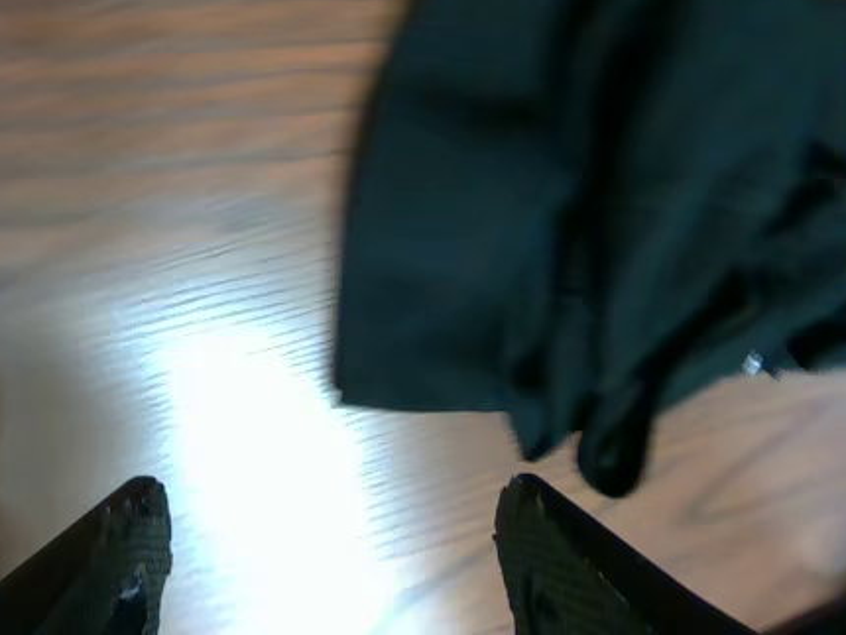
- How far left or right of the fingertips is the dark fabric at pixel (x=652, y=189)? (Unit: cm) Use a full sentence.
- To line the gripper up with the dark fabric at pixel (x=652, y=189), it needs to move 11.4cm right.
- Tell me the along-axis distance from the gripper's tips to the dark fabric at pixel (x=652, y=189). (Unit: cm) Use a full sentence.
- Along the tool axis, the dark fabric at pixel (x=652, y=189) sits beyond the tool tip by 14.9cm.
